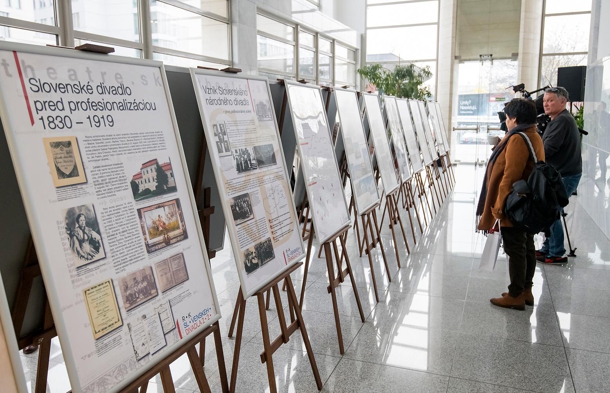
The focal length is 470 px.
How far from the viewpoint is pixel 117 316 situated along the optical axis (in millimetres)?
1376

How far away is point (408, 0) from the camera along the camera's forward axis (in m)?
14.4

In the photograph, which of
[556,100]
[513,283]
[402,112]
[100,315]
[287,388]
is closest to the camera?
[100,315]

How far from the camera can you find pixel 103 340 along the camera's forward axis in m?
1.32

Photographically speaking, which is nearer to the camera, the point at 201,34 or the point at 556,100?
the point at 556,100

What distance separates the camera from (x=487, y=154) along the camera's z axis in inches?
528

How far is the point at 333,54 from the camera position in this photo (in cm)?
1361

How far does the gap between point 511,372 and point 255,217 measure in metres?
1.78

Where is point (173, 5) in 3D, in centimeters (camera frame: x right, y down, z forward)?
(-197, -286, 707)

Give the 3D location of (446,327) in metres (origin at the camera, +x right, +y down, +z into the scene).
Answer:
(1.00, 0.93, 3.34)

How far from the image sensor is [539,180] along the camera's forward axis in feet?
11.0

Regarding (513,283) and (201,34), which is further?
(201,34)

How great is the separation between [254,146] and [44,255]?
128cm

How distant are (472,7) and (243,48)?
8.03 metres

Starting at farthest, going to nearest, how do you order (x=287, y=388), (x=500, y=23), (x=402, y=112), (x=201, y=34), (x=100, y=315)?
(x=500, y=23), (x=201, y=34), (x=402, y=112), (x=287, y=388), (x=100, y=315)

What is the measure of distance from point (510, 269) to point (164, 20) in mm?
5780

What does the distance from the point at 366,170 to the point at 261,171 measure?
1692 mm

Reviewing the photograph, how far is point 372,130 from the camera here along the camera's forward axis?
14.1 ft

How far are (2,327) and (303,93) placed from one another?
7.58ft

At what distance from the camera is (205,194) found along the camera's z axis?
8.06 feet

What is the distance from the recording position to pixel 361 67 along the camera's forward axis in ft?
49.9

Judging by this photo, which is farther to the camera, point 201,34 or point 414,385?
point 201,34

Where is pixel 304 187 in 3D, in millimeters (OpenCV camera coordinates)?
(-8, -66, 3645)
